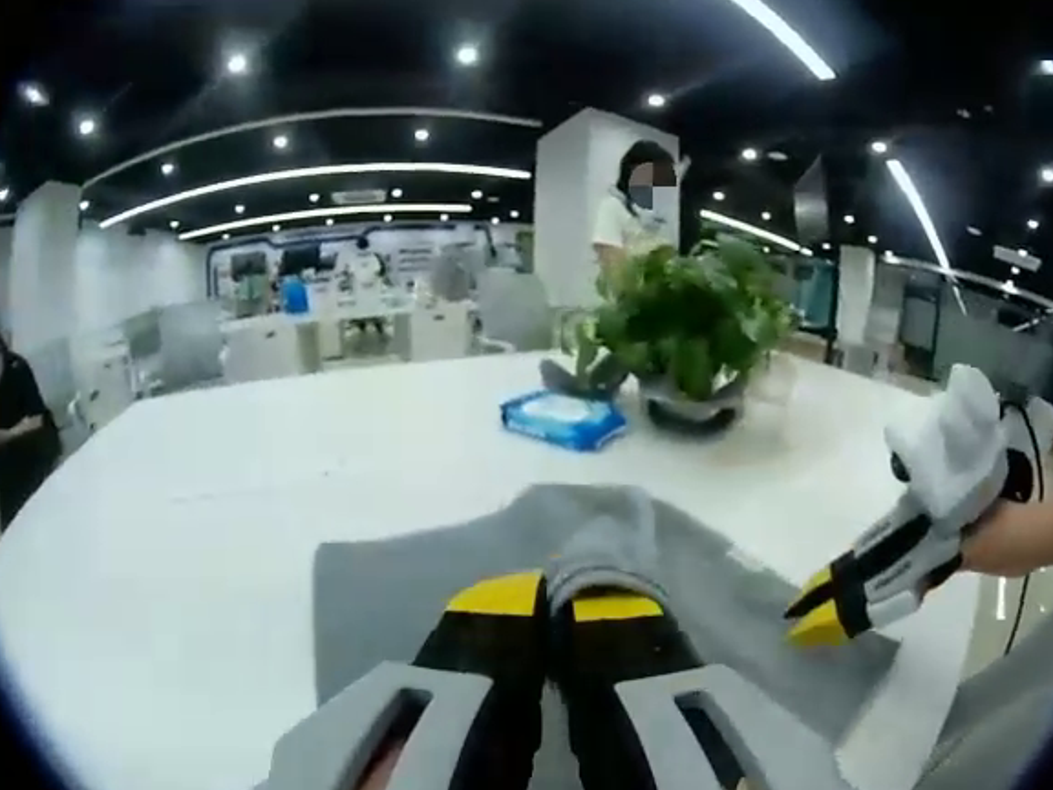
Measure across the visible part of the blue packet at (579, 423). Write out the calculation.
True span ≈ 18.7 cm
Opposite edges: (501, 408), (623, 432)
Span in pixels = √((623 - 501)² + (432 - 408)²) = 124 px
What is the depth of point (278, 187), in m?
3.950
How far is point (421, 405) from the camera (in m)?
0.694
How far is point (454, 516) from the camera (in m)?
0.378
